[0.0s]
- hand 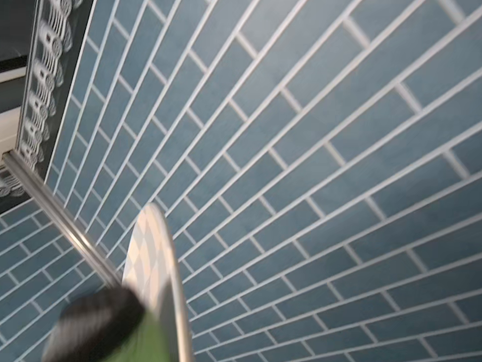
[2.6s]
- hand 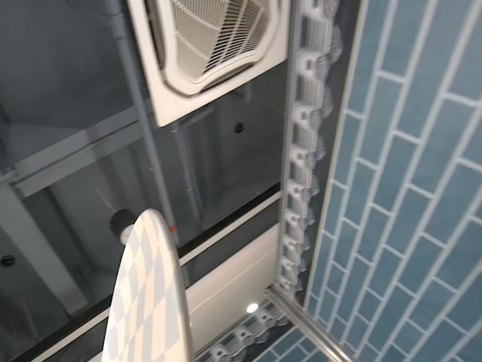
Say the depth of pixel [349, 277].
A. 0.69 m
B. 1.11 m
A
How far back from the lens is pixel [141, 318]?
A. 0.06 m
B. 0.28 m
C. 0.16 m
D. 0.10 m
C
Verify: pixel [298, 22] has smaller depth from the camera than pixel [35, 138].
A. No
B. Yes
B
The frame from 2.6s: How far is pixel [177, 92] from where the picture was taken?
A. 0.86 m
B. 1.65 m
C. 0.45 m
B
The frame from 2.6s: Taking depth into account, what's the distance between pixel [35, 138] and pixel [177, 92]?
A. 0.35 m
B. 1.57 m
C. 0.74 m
C
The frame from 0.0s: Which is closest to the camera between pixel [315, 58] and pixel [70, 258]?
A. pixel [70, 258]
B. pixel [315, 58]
B
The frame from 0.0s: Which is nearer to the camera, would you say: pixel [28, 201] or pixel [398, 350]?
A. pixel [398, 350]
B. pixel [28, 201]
A
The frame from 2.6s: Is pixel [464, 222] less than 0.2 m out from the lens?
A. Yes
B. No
B
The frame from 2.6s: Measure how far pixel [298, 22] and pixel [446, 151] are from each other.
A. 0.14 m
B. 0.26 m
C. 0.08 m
B
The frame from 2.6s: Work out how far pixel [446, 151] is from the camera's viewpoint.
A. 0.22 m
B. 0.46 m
B
